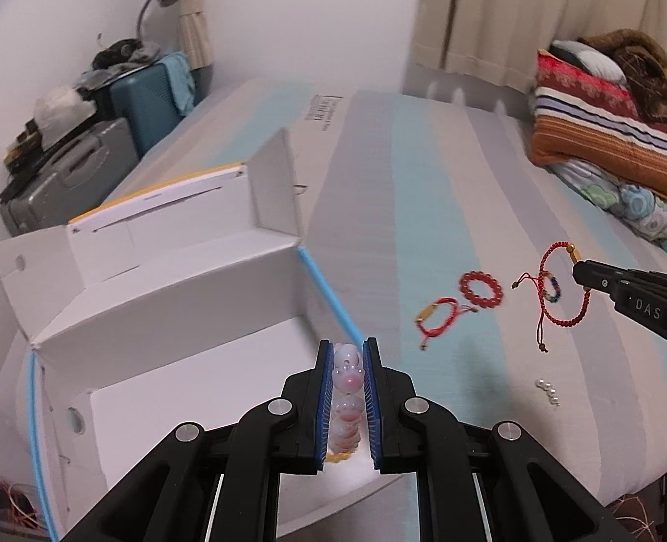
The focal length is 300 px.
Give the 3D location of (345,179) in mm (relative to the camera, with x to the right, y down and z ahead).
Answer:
(25, -197, 628)

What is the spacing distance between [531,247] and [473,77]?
35.26 inches

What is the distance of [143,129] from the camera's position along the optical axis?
0.754 meters

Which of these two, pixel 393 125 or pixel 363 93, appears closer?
pixel 393 125

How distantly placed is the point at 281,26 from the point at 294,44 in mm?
101

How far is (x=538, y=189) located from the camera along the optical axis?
69.6 cm

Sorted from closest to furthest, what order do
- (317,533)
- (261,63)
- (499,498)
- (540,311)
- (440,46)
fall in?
(499,498) → (317,533) → (540,311) → (440,46) → (261,63)

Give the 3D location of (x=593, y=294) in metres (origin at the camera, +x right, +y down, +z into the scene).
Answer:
(0.508, 0.041, 0.422)

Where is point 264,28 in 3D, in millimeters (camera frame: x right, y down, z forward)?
(-285, -965, 882)

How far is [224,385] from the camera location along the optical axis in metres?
0.313

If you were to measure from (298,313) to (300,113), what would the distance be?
76.4 cm

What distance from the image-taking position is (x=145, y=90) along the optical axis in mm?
697

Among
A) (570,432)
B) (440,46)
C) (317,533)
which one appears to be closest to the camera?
(317,533)

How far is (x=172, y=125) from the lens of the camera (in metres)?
0.898

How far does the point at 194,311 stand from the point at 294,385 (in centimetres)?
24.3

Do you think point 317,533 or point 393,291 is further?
point 393,291

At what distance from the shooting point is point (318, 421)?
73mm

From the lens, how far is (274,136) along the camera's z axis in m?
0.304

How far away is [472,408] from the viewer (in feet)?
0.982

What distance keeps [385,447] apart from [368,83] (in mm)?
1276

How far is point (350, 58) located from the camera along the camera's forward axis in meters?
0.969

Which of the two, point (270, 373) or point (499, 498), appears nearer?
point (499, 498)

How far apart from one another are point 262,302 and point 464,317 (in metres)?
0.269
